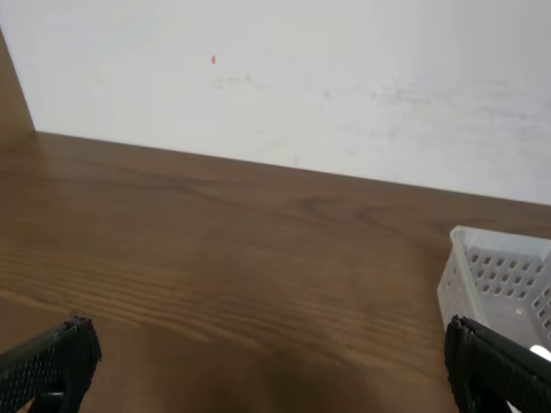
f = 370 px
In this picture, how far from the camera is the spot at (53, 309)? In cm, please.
I'd estimate 38.3 cm.

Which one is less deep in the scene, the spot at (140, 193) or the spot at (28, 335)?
It's the spot at (28, 335).

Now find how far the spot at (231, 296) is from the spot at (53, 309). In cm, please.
Roughly 18.7 cm in a straight line.

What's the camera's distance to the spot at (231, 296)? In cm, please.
41.4 cm, roughly.

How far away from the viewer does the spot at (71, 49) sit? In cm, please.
Its depth is about 58.8 cm.

